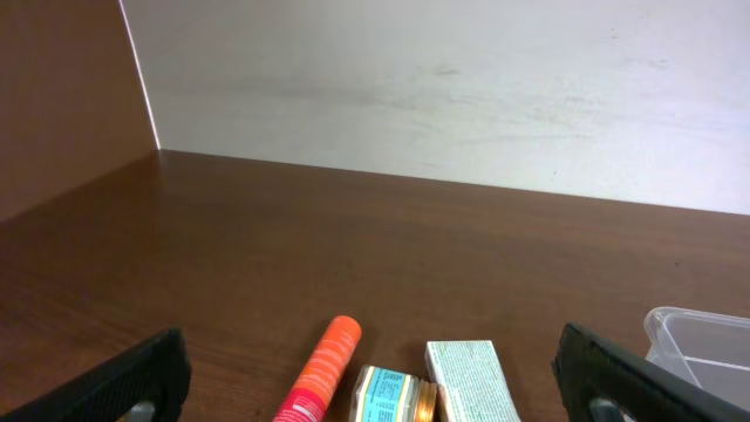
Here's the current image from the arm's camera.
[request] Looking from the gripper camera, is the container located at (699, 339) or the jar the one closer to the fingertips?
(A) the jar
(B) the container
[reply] (A)
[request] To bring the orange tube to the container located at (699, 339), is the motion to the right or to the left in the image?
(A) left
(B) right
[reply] (B)
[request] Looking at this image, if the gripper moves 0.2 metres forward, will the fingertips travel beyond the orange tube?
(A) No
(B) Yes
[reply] (B)
